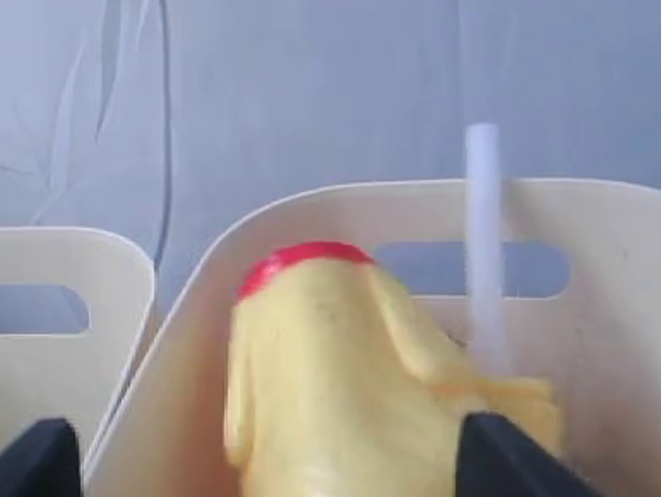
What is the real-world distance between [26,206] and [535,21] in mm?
326

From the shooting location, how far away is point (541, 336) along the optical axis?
34.7cm

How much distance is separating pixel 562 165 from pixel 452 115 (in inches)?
2.44

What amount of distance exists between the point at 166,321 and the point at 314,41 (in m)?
0.214

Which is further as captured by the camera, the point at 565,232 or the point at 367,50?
the point at 367,50

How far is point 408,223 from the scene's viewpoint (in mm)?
334

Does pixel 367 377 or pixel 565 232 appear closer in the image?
pixel 367 377

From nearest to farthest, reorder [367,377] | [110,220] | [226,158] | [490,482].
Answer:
[490,482]
[367,377]
[226,158]
[110,220]

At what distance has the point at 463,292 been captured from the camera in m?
0.361

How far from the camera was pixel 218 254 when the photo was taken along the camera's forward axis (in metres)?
0.301

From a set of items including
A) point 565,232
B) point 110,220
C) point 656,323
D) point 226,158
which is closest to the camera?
point 656,323

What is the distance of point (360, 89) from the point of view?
44.3cm

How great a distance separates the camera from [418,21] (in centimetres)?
41.7

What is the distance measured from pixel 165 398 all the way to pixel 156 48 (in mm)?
252

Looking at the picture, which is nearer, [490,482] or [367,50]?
[490,482]

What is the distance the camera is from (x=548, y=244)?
339mm

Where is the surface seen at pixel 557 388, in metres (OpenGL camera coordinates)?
(0.093, -0.058, -0.357)

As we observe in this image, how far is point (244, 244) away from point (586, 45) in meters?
0.203

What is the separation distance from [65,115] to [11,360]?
7.08 inches

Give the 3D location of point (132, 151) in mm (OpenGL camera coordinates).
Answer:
(-116, 57, -490)

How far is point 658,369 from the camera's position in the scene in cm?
30.1

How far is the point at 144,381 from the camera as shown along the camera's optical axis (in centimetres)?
24.7

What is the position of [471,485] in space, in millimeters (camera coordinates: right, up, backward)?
(18, -31, -112)
